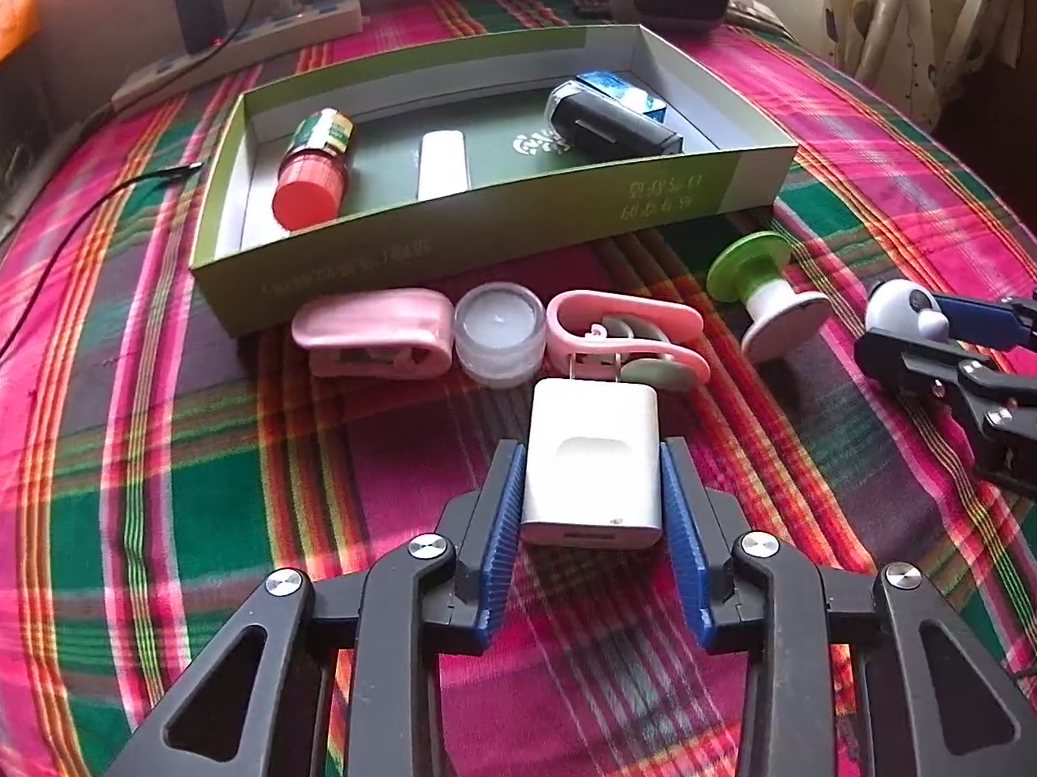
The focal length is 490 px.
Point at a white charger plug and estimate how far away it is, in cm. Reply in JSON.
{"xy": [589, 423], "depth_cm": 11.7}
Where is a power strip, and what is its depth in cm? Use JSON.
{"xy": [258, 35], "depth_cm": 28.8}
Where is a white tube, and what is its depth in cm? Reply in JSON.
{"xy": [441, 161], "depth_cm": 19.0}
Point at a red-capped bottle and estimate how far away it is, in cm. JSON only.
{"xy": [313, 169], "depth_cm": 15.2}
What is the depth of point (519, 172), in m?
0.205
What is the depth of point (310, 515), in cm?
11.0
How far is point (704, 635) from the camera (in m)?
0.065
